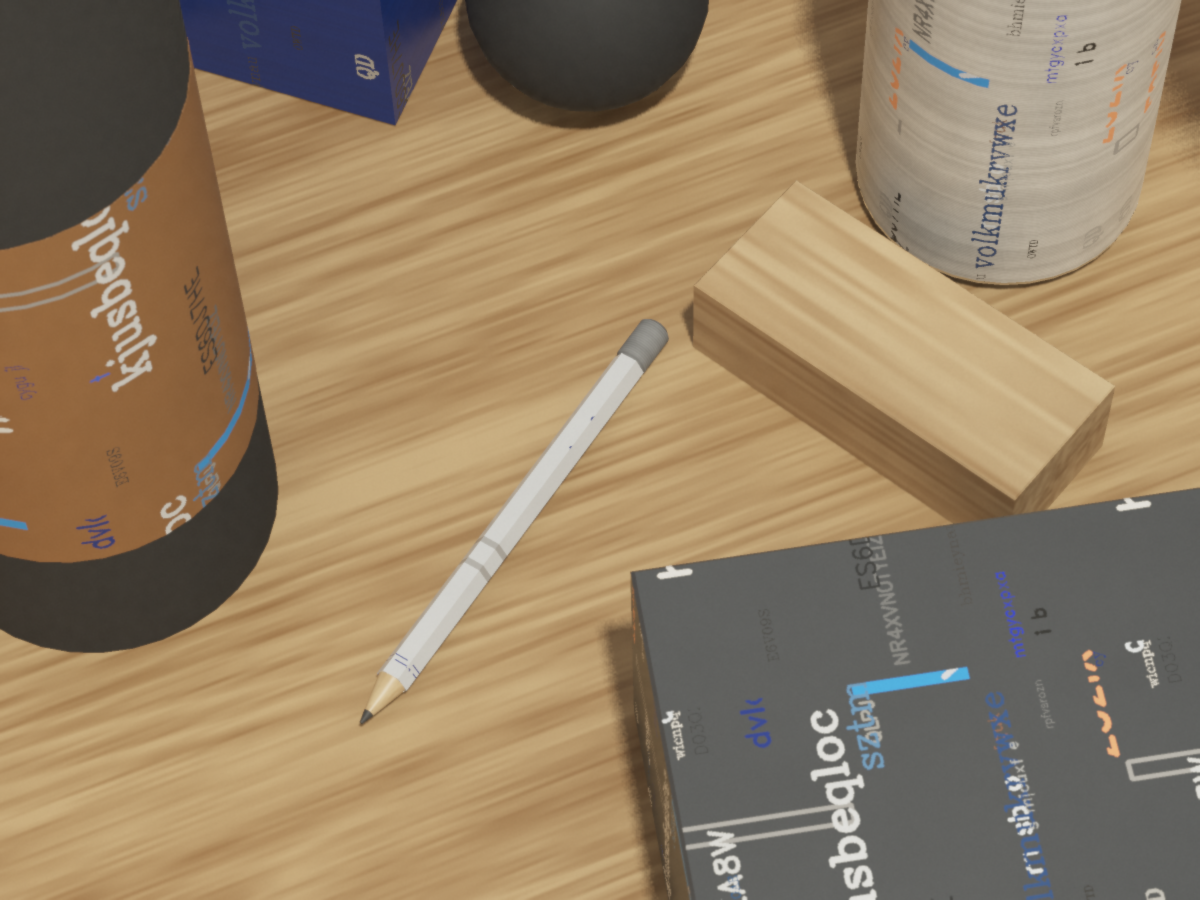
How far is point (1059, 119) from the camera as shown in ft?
2.22

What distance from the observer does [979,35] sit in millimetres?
657

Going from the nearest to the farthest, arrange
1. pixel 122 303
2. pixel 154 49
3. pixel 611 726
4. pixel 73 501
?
pixel 154 49, pixel 122 303, pixel 73 501, pixel 611 726

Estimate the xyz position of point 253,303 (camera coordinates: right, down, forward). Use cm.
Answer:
(-7.9, -3.3, 73.6)

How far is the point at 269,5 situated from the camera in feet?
2.42

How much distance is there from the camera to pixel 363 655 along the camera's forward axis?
27.12 inches

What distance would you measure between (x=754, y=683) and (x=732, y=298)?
118 millimetres

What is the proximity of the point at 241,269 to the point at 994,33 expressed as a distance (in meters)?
0.19

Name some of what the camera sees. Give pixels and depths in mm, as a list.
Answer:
- block [898,363]: 694 mm

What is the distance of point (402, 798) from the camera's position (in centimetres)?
67.1

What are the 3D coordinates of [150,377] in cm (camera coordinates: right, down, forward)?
(-8.5, -1.4, 61.4)

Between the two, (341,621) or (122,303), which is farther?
(341,621)

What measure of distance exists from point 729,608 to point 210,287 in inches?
4.61

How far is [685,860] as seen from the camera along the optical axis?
596 mm

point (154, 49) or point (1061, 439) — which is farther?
point (1061, 439)

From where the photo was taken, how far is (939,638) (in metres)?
0.62

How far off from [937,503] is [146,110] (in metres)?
0.22

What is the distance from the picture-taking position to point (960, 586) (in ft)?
2.05
